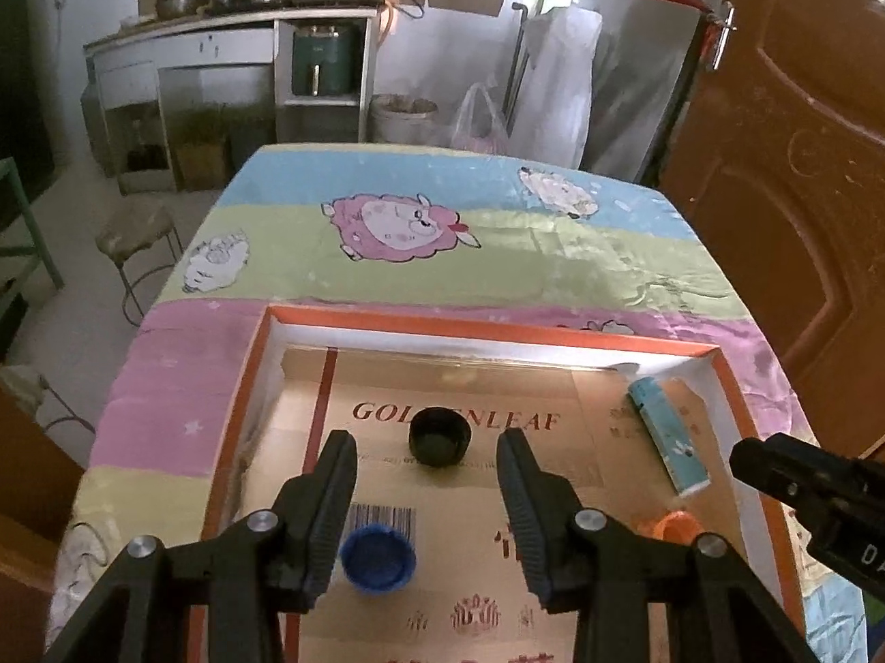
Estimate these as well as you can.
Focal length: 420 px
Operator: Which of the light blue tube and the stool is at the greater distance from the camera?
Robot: The farther one is the stool.
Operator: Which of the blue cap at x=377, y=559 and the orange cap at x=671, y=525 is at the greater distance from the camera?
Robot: The farther one is the orange cap.
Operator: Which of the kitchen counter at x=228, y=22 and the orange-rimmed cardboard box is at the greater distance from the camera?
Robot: The farther one is the kitchen counter.
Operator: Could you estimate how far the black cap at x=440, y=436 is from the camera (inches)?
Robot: The depth is 7.9 inches.
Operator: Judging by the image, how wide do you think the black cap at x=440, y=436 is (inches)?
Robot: About 1.2 inches.
